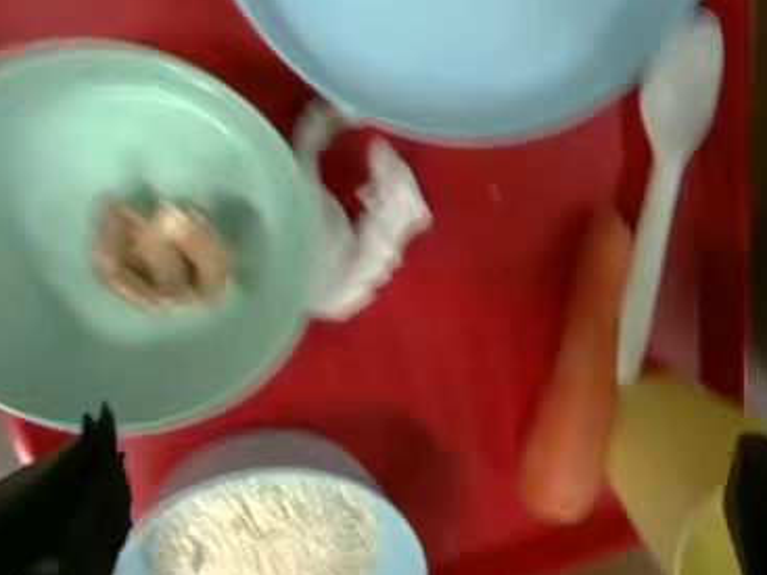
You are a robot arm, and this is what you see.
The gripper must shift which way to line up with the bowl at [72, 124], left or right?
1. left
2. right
1.

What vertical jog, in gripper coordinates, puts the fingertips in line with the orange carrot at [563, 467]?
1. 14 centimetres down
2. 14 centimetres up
1.

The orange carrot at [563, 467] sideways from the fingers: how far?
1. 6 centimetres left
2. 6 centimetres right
2.

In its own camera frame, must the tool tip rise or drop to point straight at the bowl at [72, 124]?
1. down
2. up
2.

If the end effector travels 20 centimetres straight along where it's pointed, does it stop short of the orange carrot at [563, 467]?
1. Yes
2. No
2.

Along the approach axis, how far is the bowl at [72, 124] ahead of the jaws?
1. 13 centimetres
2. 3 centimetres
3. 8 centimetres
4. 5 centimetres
1.

